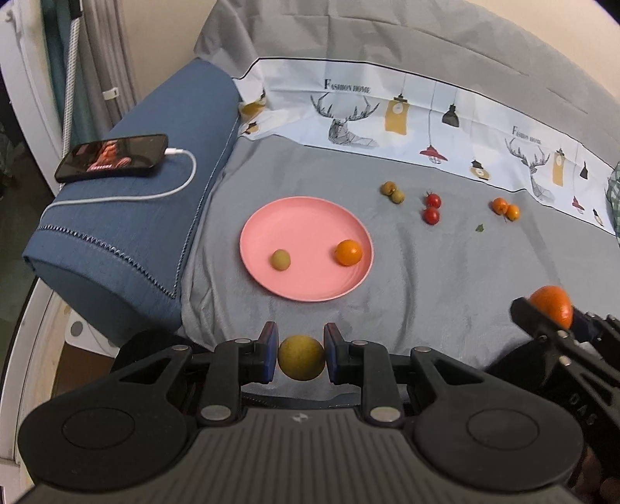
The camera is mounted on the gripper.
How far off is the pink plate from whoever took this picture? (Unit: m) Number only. 0.479
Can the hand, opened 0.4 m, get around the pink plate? Yes.
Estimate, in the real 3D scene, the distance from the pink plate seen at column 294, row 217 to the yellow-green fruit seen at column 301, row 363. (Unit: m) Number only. 0.372
